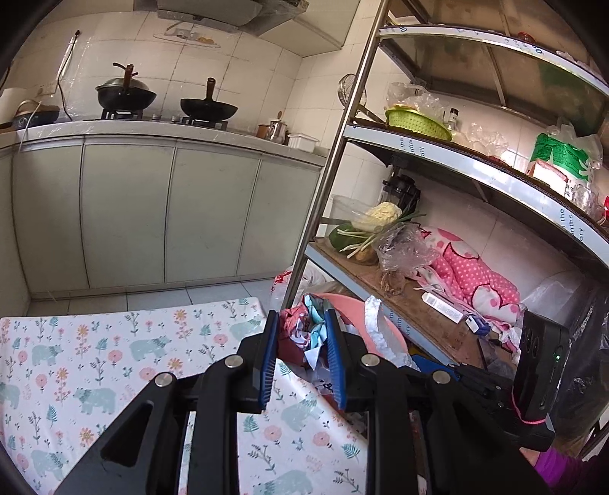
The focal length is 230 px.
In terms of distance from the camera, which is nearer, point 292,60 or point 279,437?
point 279,437

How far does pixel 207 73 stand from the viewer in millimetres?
1012

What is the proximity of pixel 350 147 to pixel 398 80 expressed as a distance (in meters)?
0.46

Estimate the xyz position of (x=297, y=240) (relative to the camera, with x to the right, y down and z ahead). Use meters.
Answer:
(-0.030, -0.114, 1.394)

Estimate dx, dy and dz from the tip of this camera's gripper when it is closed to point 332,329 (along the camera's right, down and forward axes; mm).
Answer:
(14, -3, -28)

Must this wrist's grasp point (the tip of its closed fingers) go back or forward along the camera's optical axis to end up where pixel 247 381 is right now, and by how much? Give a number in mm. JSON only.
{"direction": "back", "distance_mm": 59}

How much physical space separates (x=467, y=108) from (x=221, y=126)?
1130mm

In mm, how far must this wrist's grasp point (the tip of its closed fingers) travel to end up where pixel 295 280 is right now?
689

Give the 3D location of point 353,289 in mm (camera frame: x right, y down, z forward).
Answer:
(136, 83, 625)

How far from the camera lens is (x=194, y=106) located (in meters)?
0.85

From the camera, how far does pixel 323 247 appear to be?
719 mm

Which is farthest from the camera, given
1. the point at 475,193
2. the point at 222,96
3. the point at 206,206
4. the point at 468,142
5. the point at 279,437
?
the point at 222,96

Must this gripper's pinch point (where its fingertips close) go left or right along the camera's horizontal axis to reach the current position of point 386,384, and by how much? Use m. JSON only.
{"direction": "right", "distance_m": 0.027}

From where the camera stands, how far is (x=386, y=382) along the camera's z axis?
0.07 metres

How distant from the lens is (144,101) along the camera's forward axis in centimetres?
70.2

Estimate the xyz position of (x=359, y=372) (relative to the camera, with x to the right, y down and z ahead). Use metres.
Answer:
(0.020, 0.040, 0.075)

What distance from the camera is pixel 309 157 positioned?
114.0 centimetres

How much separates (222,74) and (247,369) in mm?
1634

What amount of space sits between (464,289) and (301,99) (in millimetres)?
1471

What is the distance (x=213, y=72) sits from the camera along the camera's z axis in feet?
3.38

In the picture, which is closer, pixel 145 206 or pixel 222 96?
pixel 145 206

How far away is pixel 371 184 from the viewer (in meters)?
1.01

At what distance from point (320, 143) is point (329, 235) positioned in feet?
2.61

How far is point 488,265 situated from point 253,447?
859 mm

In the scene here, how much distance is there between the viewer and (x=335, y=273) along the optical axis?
66.9 centimetres

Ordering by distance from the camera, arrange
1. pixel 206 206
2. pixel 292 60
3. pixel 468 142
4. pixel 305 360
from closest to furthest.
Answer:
pixel 305 360, pixel 468 142, pixel 206 206, pixel 292 60
